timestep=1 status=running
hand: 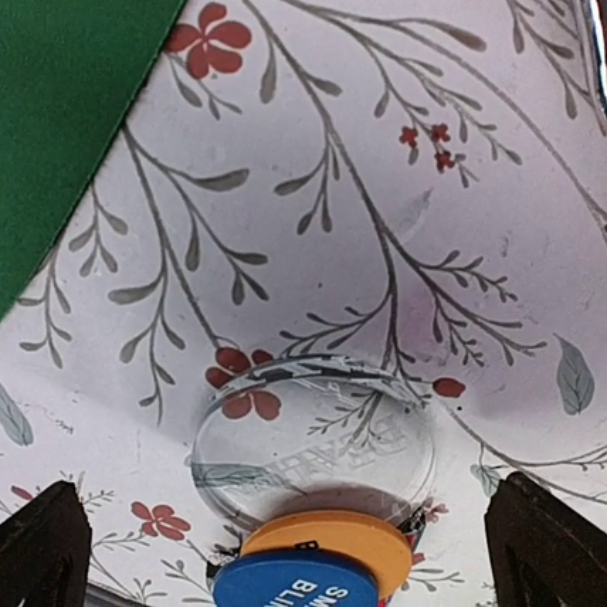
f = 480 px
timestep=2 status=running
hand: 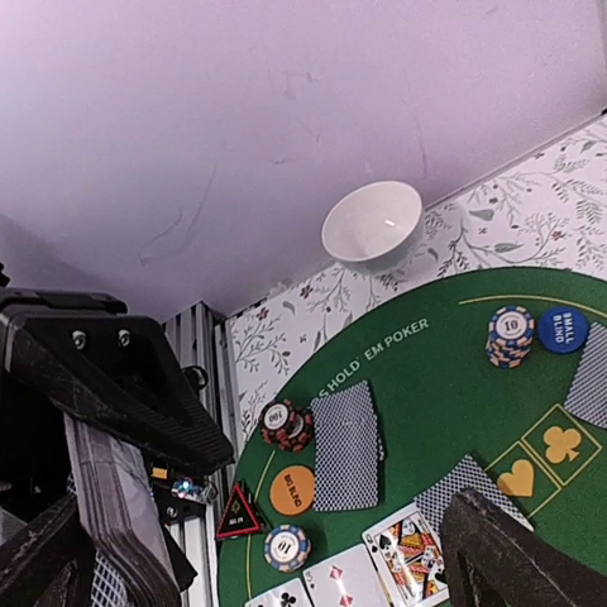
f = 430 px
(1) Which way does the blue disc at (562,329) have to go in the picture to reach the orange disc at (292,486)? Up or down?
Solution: Down.
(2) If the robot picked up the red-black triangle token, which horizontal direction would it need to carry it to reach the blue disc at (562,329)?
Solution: Right.
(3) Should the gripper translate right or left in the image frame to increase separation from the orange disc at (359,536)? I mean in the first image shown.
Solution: Left.
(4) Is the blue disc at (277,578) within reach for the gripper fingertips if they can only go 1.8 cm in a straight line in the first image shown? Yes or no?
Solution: No.
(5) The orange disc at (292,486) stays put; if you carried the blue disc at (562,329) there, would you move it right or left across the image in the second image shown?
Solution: Left.
